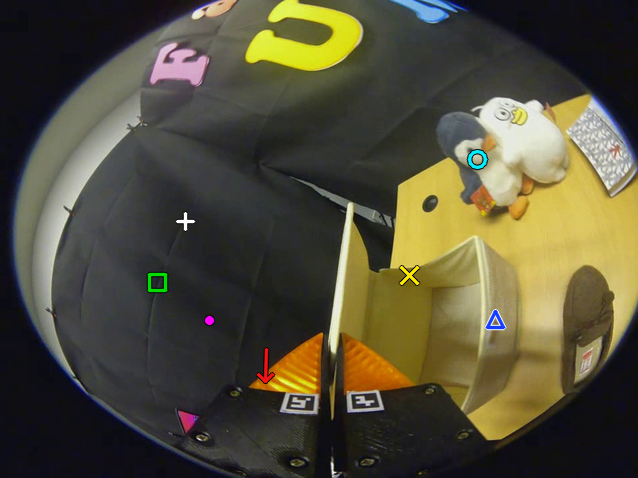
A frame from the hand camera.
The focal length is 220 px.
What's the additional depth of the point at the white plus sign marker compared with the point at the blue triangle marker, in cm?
58.5
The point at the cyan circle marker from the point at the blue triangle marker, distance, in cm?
25.0
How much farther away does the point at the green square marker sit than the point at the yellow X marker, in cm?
29.5
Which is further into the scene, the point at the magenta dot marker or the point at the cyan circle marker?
point at the magenta dot marker
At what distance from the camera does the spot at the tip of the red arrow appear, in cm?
8.1
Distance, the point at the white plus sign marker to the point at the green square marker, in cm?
28.9
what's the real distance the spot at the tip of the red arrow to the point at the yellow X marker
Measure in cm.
31.1
